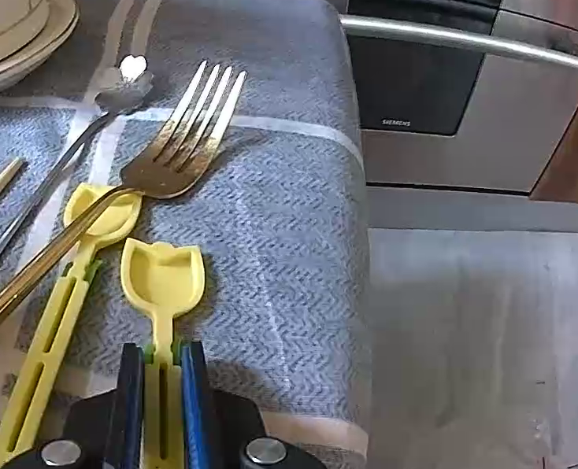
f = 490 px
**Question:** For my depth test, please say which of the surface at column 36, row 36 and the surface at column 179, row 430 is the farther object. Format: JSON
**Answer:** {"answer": "surface at column 36, row 36"}

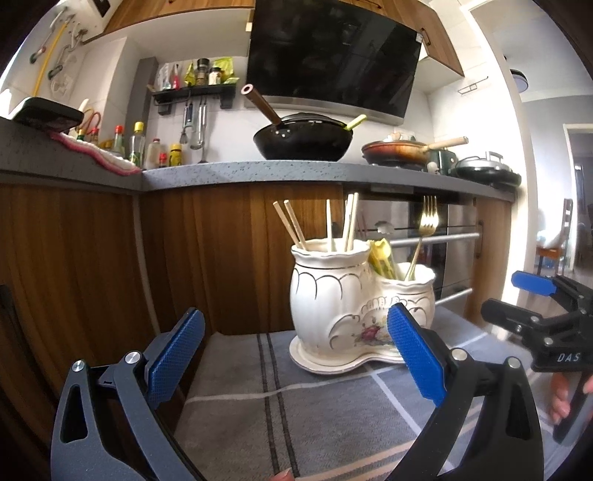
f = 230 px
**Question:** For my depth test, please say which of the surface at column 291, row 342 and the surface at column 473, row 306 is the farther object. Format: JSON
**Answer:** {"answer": "surface at column 473, row 306"}

